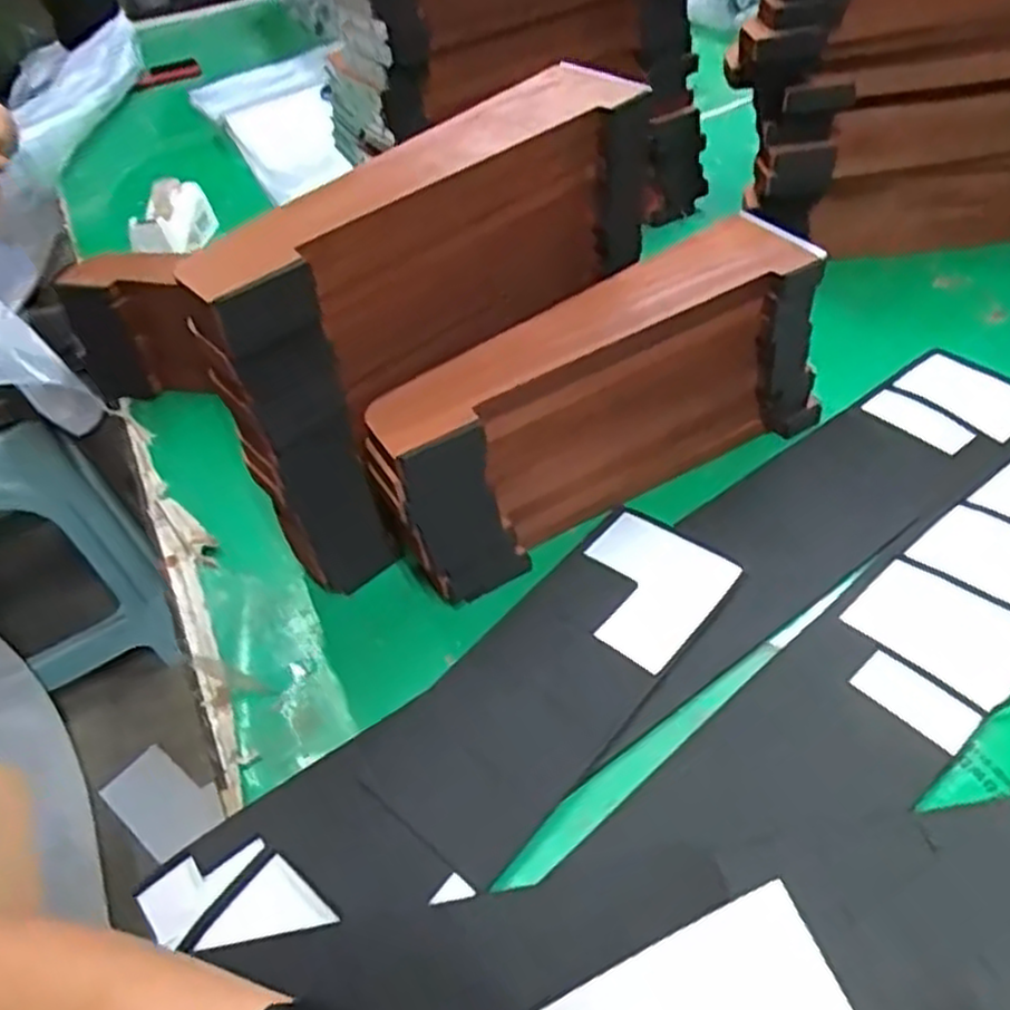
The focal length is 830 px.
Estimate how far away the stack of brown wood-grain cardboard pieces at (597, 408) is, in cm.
52.3
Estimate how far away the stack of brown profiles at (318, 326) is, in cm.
51.3
